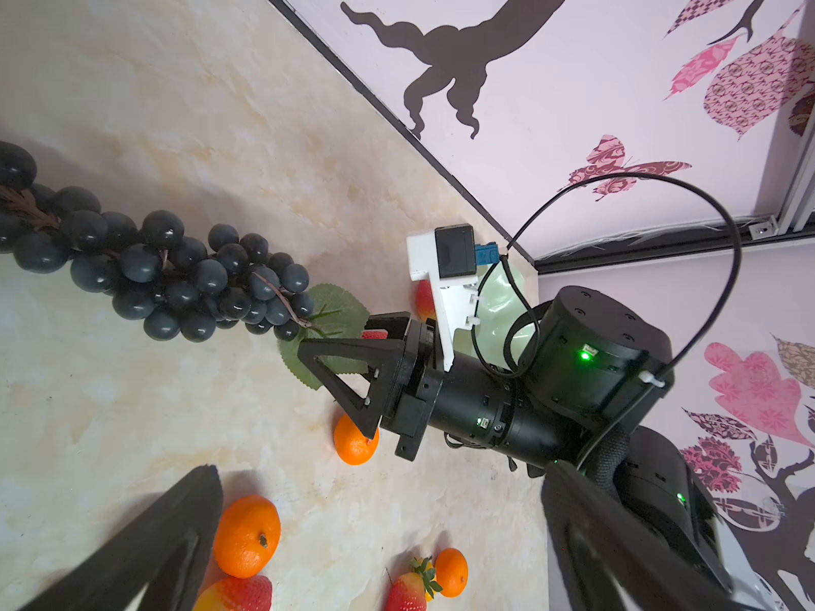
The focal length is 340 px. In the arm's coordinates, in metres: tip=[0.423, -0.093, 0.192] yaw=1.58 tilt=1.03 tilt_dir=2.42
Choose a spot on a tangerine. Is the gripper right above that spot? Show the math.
Tangerine: pixel (249, 527)
Spot straight below the gripper: (156, 427)
Gap right in the image ≈ 0.052 m
Gap up in the image ≈ -0.059 m
Image right, in the arm's axes = (cos(yaw), sin(yaw)) = (cos(1.58), sin(1.58)) = (-0.009, 1.000)
Image up, in the arm's axes = (-sin(yaw), cos(yaw)) = (-1.000, -0.009)
Move = gap right × image right + gap up × image up = 0.052 × (-0.009, 1.000) + (-0.059) × (-1.000, -0.009) = (0.059, 0.053) m
Target = tip + move = (0.423, -0.093) + (0.059, 0.053) = (0.482, -0.040) m
Distance to move = √(0.059² + 0.053²) = 0.079 m
Lined up (within 0.02 m)? 0.079 ≥ 0.02, so no
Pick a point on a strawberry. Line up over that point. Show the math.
Strawberry: pixel (416, 584)
Spot straight below the gripper: (156, 427)
Gap right in the image ≈ 0.243 m
Gap up in the image ≈ -0.162 m
Image right, in the arm's axes = (cos(yaw), sin(yaw)) = (cos(1.58), sin(1.58)) = (-0.009, 1.000)
Image up, in the arm's axes = (-sin(yaw), cos(yaw)) = (-1.000, -0.009)
Move = gap right × image right + gap up × image up = 0.243 × (-0.009, 1.000) + (-0.162) × (-1.000, -0.009) = (0.160, 0.244) m
Target = tip + move = (0.423, -0.093) + (0.160, 0.244) = (0.583, 0.151) m
Distance to move = √(0.160² + 0.244²) = 0.292 m
Lined up before the move (within 0.02 m)? 0.292 ≥ 0.02, so no
